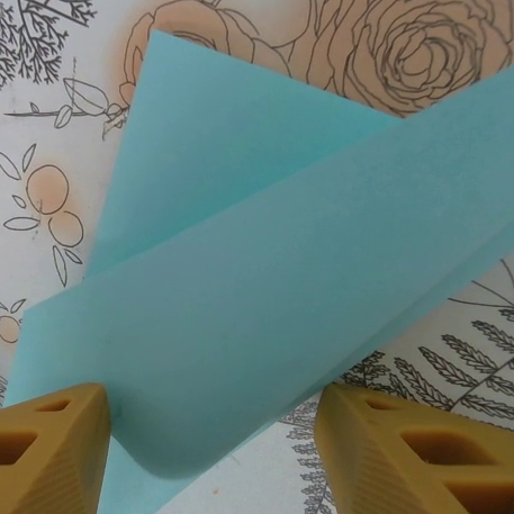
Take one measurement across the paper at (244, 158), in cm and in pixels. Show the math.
Actual size ≈ 7.2 cm
Edge pixels: (154, 35), (378, 342)
Apparent size = √((378 - 154)² + (342 - 35)²) = 380 px
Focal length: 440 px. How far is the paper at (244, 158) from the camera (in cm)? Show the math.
Distance = focal length · actual size / apparent size = 440 · 7.2 / 380 = 8.3 cm
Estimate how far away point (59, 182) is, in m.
0.102
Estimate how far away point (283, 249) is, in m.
0.079
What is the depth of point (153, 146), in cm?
8.9
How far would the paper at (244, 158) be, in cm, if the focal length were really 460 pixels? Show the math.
Distance = focal length · actual size / apparent size = 460 · 7.2 / 380 = 8.7 cm
